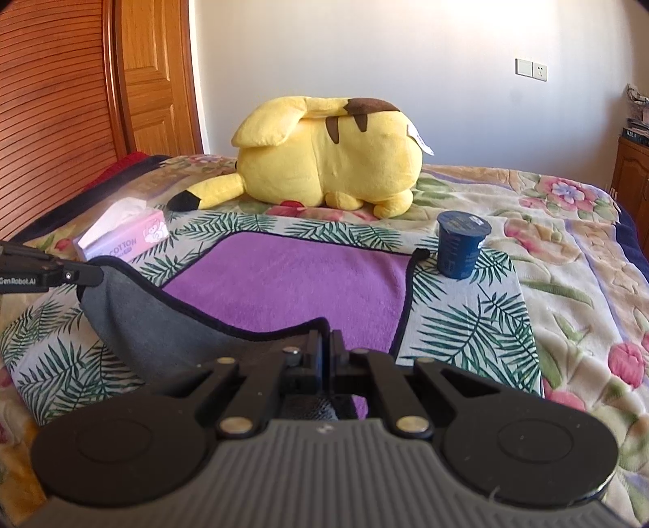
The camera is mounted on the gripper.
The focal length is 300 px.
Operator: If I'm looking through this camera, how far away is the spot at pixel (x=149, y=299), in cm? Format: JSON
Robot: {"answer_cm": 19.8}
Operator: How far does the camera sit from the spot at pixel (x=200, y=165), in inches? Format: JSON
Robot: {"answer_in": 33.4}
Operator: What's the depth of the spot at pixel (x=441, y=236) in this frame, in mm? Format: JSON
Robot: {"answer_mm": 335}
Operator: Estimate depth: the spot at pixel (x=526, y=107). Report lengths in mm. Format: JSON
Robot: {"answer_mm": 1063}
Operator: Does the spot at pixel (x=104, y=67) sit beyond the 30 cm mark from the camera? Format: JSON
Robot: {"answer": true}
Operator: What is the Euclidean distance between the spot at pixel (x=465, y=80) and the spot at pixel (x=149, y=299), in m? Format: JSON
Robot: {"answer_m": 1.526}
